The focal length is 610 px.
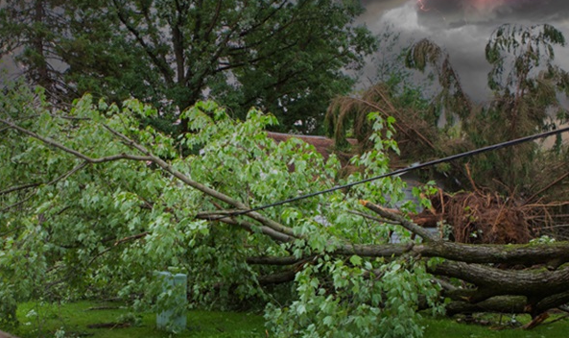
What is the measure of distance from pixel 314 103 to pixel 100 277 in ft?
75.4

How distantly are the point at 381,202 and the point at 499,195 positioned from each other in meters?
6.23

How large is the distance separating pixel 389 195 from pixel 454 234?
3804mm

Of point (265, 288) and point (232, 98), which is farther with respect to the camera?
point (232, 98)

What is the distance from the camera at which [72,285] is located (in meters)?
8.44

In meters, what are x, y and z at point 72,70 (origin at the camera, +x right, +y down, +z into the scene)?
(-9.97, -4.63, 27.75)

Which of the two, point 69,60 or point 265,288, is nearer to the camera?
point 265,288

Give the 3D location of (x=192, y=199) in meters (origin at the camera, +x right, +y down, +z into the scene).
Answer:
(-1.28, 0.42, 8.33)

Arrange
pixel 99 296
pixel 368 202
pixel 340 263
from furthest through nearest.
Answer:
pixel 99 296, pixel 368 202, pixel 340 263

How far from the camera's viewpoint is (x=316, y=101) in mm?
30506

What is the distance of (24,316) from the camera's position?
33.6 feet

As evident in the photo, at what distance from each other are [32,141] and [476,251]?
6153 millimetres

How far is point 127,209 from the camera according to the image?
304 inches

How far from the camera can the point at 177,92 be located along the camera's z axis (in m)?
27.0

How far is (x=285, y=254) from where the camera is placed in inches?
375

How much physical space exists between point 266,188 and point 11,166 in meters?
3.79

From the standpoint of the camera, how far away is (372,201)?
9.07 m

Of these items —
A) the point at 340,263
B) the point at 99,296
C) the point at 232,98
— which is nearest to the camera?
the point at 340,263

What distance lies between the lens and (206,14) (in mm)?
28805

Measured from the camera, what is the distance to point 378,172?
9016 millimetres

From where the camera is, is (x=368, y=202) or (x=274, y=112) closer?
(x=368, y=202)

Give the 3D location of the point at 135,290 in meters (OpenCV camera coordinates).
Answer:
(-2.22, 1.82, 8.91)

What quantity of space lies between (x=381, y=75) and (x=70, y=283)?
1316 inches
